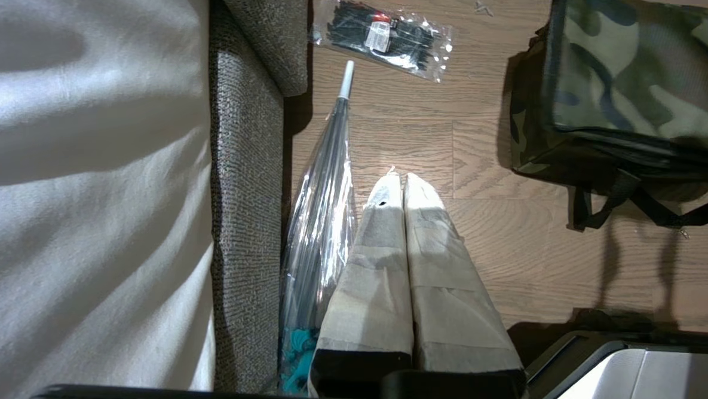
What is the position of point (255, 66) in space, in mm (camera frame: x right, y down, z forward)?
(-99, -134, 395)

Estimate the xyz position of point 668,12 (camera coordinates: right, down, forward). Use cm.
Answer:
(39.0, -23.2, 47.0)

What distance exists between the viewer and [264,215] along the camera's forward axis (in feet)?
1.42

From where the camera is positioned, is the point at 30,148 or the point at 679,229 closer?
the point at 30,148

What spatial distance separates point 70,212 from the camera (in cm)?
16.4

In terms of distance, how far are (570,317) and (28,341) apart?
0.67 metres

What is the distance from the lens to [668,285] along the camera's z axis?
1.980 ft

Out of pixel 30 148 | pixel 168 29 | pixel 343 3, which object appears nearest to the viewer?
pixel 30 148

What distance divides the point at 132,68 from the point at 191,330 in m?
0.17

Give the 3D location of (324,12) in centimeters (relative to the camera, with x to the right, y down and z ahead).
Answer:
(-5.1, -32.6, 68.4)

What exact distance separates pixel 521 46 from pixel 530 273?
38.6cm

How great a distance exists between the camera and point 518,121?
1.946 ft

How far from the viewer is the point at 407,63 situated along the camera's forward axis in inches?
26.31

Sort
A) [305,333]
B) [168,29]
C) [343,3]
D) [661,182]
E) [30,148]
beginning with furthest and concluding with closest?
1. [343,3]
2. [661,182]
3. [305,333]
4. [168,29]
5. [30,148]

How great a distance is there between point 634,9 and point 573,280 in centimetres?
39.1

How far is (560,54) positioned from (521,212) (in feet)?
0.84

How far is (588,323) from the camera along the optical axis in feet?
1.98

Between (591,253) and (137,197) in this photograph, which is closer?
(137,197)

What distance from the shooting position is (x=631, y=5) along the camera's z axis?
0.47 m

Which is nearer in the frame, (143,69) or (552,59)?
(143,69)

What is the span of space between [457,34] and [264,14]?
17.24 inches

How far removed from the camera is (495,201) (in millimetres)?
631

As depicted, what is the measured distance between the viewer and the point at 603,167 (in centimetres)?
53.6
